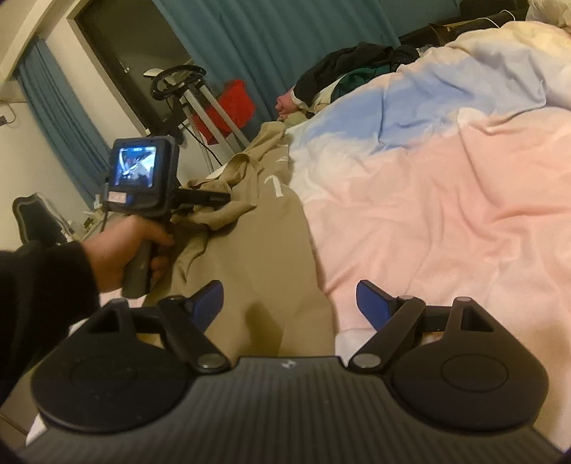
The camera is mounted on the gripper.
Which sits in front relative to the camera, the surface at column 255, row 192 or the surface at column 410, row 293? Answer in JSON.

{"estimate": "surface at column 410, row 293"}

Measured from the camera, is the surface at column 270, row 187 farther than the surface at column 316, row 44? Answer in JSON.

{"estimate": false}

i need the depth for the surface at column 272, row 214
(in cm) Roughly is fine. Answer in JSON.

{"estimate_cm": 27}

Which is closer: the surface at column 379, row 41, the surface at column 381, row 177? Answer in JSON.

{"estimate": "surface at column 381, row 177"}

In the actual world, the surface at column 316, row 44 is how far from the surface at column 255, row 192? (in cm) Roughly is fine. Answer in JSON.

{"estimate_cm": 134}

